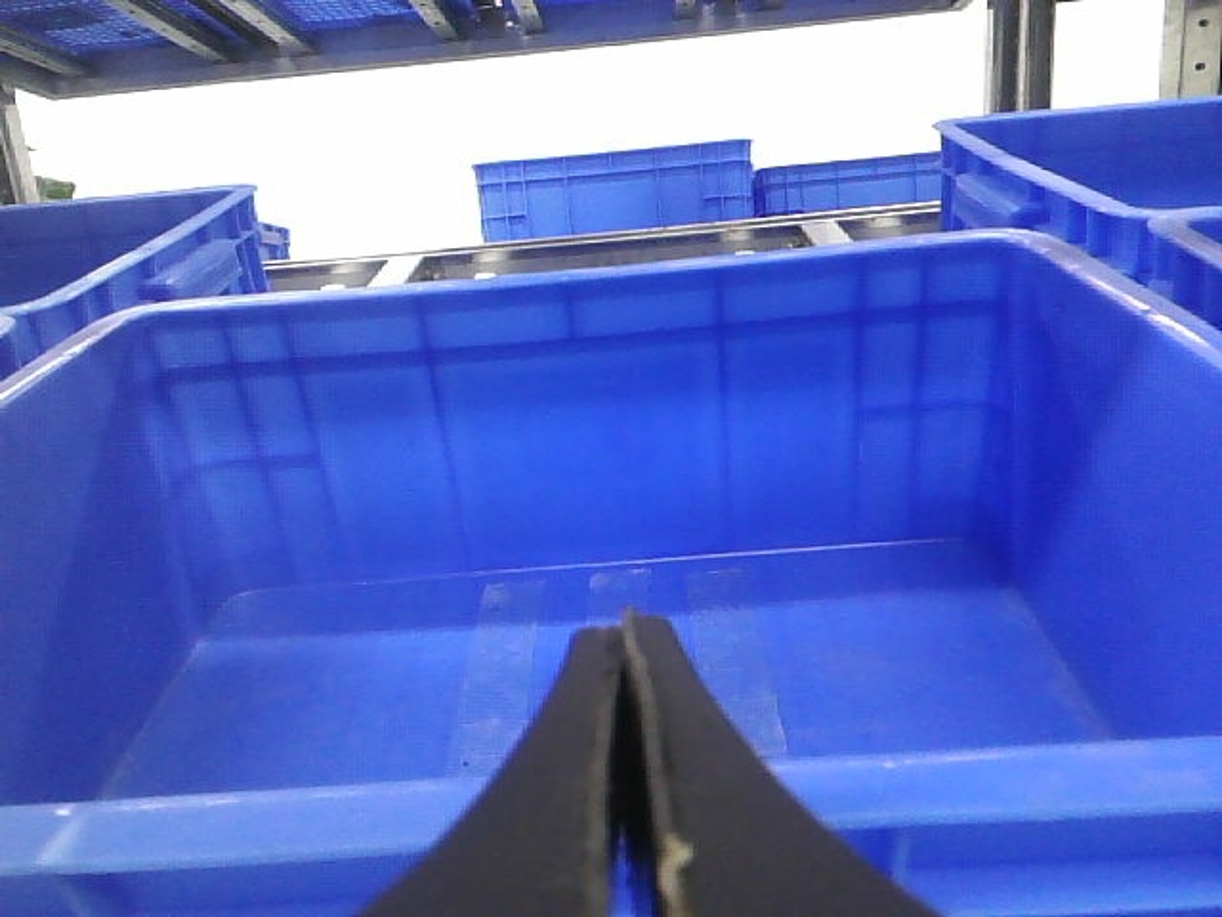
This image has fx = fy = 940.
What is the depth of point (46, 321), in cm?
47.2
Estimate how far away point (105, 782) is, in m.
0.386
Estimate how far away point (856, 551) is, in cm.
48.9
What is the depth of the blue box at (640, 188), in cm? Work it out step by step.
True size: about 42.4 cm
Edges: (481, 203), (751, 178)
Apparent size = sqrt((751 - 481)^2 + (203 - 178)^2) = 271 px
Distance from the camera = focal length * true size / apparent size = 940 * 42.4 / 271 = 147.1 cm
